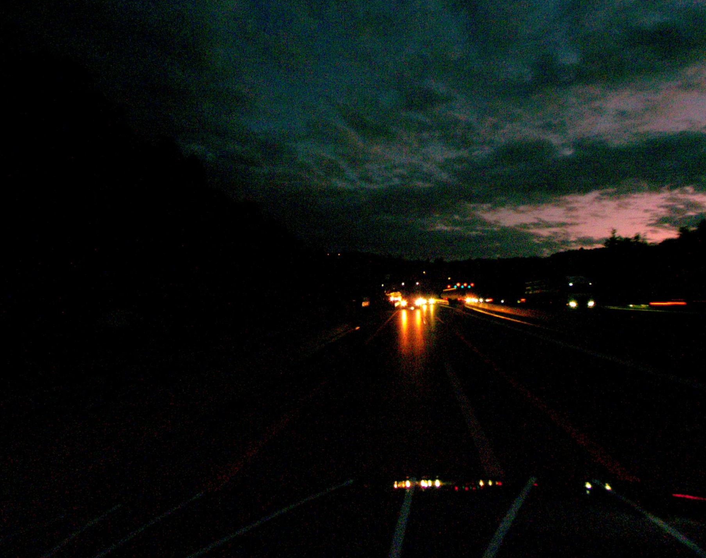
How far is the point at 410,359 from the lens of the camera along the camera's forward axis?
30.1 feet

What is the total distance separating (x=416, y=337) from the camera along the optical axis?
13994mm

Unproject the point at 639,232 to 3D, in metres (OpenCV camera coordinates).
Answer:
(58.81, -9.65, 64.79)

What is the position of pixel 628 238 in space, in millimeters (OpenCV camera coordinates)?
(60062, -9191, 69252)

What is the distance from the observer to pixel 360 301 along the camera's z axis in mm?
63345

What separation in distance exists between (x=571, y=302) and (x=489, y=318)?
1993 cm

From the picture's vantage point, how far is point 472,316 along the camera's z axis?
25.1 metres

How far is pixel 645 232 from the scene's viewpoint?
201 ft

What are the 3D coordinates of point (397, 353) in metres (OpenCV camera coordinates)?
(1.36, 2.20, 10.36)

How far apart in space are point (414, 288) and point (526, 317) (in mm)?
30750

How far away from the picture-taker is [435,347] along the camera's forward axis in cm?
1108

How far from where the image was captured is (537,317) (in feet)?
49.9

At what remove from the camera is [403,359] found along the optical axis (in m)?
9.26

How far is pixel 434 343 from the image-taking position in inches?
468
